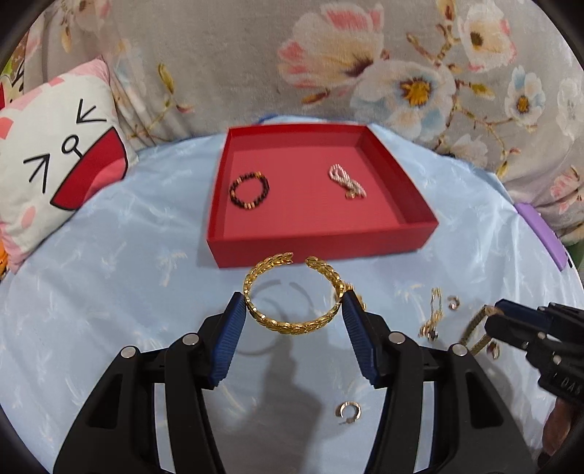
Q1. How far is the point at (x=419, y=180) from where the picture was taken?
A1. It's roughly 33 cm from the lens.

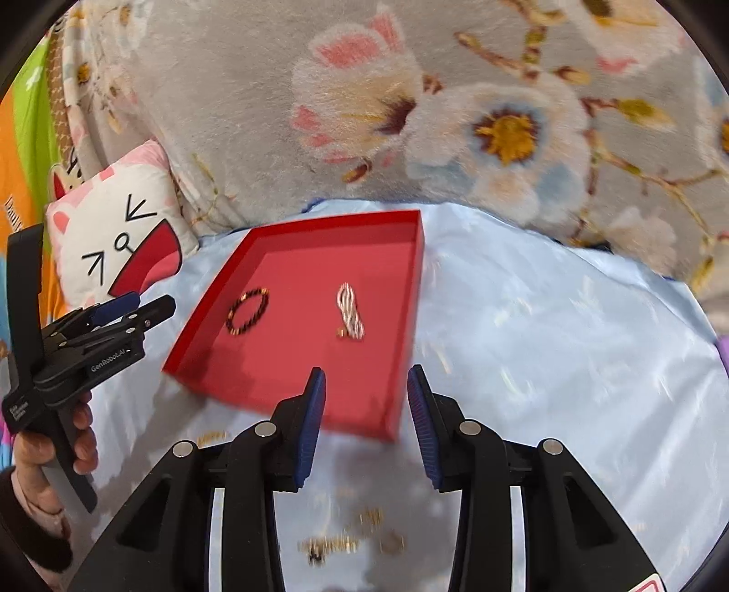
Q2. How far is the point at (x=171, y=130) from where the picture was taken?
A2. It's roughly 35 cm from the lens.

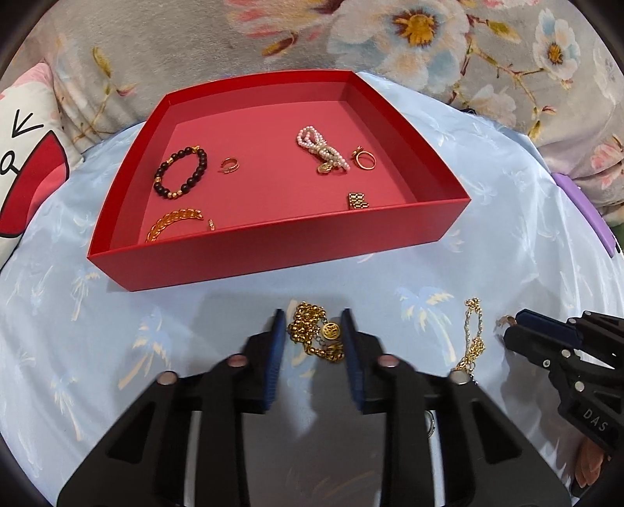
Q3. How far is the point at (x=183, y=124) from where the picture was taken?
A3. It's roughly 24 cm from the lens.

